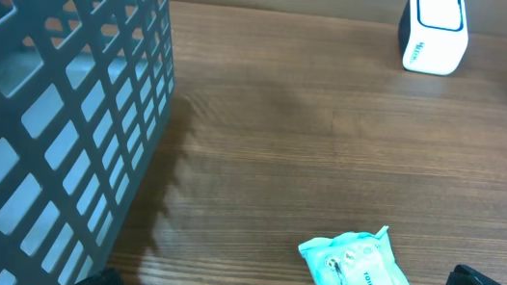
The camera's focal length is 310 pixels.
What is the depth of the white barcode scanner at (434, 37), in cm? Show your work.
Physical size ≈ 10.1 cm
Edge pixels: (398, 37), (466, 37)
Apparent size = 466 - 398 = 68 px
Distance = focal length * physical size / apparent size = 310 * 10.1 / 68 = 46.0 cm
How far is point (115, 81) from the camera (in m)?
0.21
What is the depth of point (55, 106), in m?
0.15
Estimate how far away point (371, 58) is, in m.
0.52
